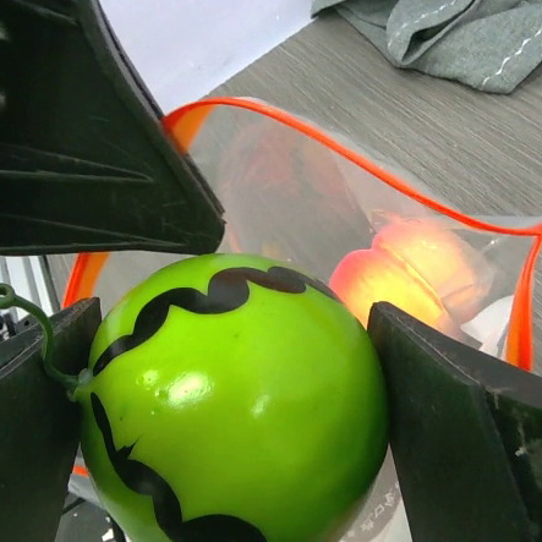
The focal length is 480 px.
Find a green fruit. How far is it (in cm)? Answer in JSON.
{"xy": [235, 426], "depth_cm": 9.5}
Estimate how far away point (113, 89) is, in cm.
11.7
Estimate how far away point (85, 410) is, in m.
0.110
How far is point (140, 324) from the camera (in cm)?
10.9
